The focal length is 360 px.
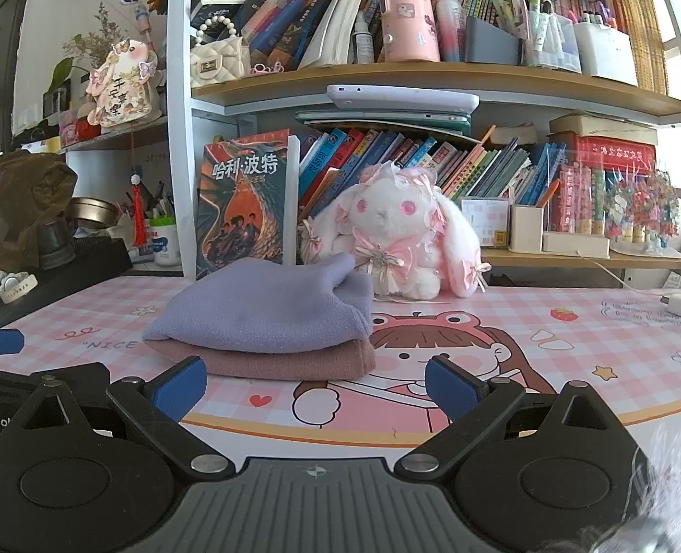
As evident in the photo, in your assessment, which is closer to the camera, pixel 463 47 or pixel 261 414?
pixel 261 414

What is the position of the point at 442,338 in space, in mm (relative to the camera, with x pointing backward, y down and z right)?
(-340, 61, 101)

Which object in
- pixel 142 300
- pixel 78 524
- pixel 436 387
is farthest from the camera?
pixel 142 300

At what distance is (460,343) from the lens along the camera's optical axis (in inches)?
12.93

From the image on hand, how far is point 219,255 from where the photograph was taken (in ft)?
1.72

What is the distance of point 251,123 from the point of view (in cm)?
75.2

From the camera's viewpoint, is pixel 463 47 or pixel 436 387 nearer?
pixel 436 387

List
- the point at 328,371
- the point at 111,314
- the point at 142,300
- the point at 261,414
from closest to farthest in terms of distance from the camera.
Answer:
the point at 261,414
the point at 328,371
the point at 111,314
the point at 142,300

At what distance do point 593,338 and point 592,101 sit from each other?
43.0 cm

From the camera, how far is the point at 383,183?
43.4 centimetres

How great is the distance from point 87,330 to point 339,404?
1.099ft

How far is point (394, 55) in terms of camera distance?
442 mm

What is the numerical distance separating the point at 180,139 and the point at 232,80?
130 millimetres

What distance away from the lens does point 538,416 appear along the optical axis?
0.256 feet

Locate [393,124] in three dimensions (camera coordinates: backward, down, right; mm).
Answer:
(-510, -231, 84)

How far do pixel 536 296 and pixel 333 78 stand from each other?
0.43m

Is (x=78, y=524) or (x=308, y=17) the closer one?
(x=78, y=524)

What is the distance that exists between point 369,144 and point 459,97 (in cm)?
18.0

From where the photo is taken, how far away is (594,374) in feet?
0.80

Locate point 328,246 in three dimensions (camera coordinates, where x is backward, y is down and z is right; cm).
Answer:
(-49.1, -4.1, -1.7)

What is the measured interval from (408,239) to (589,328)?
0.24m

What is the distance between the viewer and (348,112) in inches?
20.16

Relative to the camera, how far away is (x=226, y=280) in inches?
14.01
